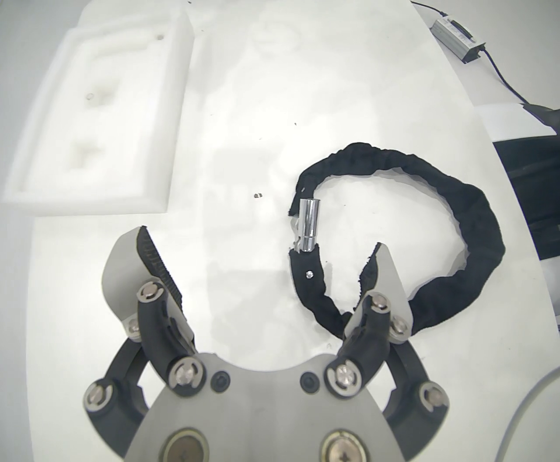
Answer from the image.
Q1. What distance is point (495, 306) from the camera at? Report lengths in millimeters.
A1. 189 millimeters

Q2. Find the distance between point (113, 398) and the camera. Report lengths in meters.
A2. 0.06 meters

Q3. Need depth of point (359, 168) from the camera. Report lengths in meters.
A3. 0.22 meters

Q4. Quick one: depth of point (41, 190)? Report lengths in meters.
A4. 0.22 meters

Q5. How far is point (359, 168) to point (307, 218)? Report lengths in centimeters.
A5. 9 centimeters

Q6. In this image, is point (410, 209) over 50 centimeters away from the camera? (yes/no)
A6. no

